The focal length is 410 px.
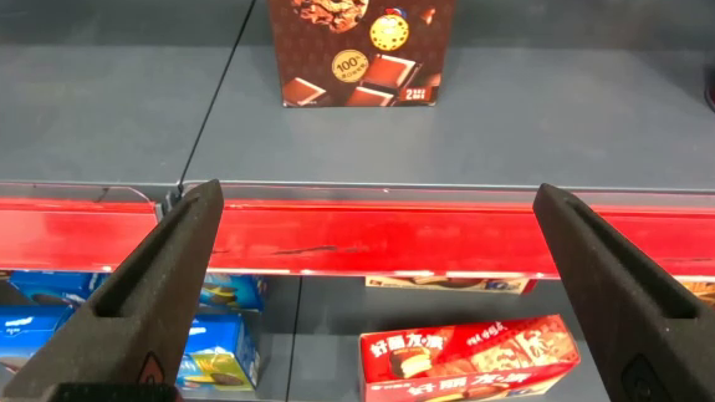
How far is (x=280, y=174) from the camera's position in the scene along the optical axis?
0.877 feet

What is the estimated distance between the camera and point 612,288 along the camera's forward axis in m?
0.088

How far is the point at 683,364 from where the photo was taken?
68 mm

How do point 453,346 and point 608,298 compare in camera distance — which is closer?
point 608,298

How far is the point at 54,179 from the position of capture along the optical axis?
0.899 feet

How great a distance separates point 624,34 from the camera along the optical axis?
0.378 metres

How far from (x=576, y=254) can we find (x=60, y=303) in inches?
22.60

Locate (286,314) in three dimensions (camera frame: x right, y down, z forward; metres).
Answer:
(-0.107, 0.171, 0.606)

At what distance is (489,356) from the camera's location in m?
0.465

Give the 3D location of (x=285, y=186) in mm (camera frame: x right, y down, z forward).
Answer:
(-47, -10, 265)

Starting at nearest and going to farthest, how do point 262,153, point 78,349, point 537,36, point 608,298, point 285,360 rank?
point 78,349 < point 608,298 < point 262,153 < point 537,36 < point 285,360

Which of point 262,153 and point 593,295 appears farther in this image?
point 262,153

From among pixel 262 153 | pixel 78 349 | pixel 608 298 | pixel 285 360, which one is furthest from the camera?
pixel 285 360

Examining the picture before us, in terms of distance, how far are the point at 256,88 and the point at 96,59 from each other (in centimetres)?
16.3

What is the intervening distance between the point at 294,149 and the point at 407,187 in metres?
0.083

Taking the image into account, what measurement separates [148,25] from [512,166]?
0.353m

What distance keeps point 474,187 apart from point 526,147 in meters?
0.059

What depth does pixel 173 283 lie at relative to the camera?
0.087 metres

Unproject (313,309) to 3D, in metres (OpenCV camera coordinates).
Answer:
(-0.066, 0.164, 0.611)

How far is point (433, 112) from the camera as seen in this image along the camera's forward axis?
31.1 cm

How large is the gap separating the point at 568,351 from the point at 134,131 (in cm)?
49.8

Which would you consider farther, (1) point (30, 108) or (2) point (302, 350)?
(2) point (302, 350)

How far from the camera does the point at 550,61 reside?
0.353 m
